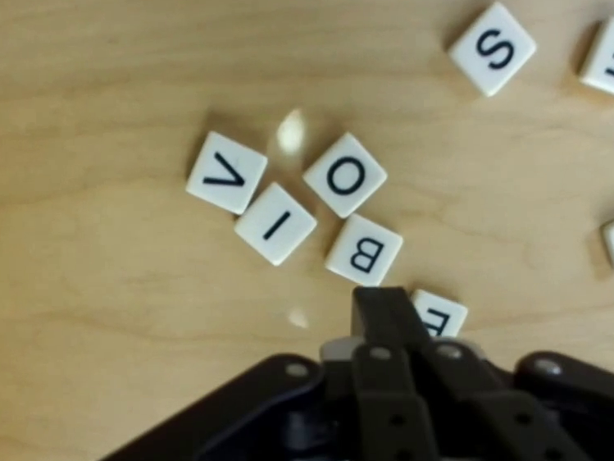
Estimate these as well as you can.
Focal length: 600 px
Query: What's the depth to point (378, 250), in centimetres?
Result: 18
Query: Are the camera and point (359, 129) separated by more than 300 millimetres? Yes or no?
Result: No
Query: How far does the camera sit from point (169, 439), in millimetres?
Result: 97
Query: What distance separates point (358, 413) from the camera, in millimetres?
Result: 99
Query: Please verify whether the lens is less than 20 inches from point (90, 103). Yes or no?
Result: Yes
